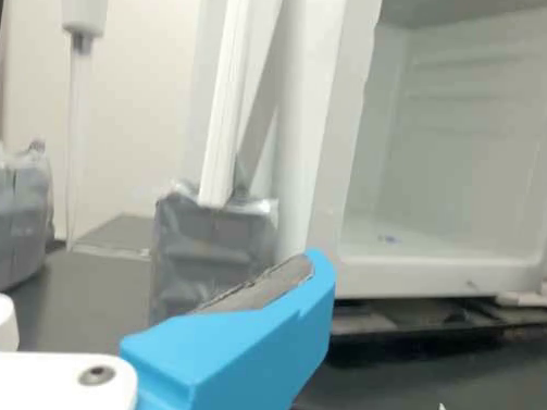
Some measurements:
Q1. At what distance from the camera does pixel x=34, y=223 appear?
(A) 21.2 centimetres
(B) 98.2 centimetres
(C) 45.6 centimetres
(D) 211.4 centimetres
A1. (C)

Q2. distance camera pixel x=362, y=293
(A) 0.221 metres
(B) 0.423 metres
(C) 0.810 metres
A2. (B)

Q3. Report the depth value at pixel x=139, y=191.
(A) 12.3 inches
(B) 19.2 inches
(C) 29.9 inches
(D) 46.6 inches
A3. (D)

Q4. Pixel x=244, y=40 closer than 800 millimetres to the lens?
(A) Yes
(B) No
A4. (A)

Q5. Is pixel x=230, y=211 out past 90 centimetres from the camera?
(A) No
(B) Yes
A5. (A)

